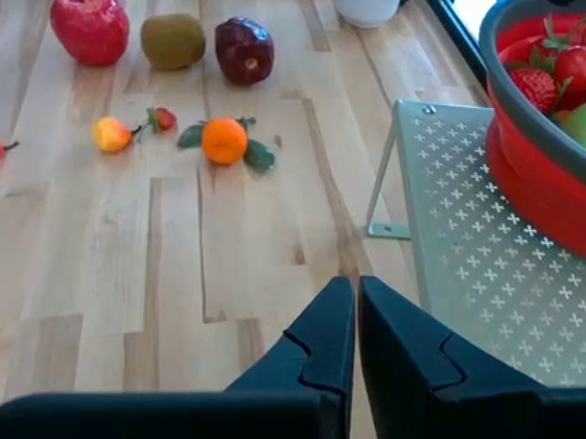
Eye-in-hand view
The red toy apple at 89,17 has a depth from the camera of 47 centimetres.
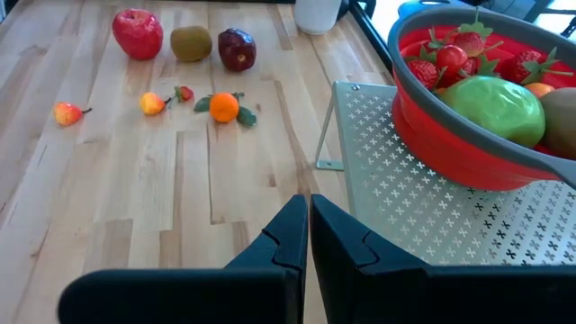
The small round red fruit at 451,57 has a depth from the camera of 25 centimetres.
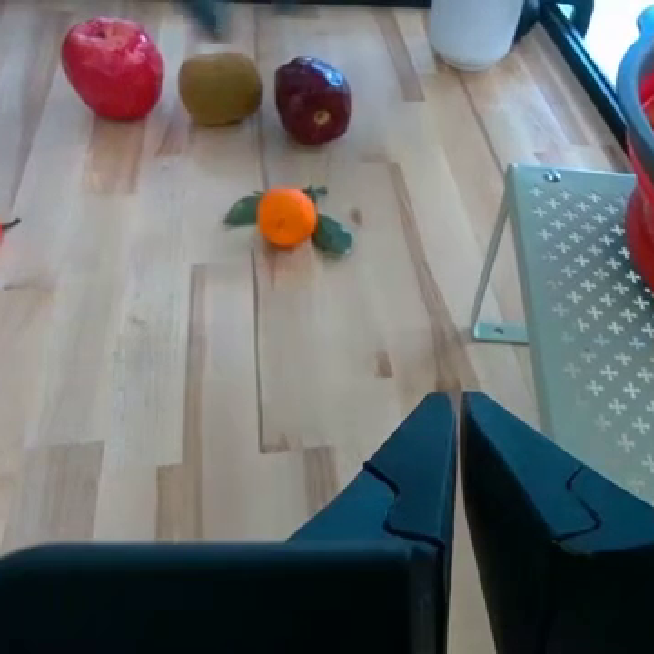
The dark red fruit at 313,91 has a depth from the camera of 49 centimetres.
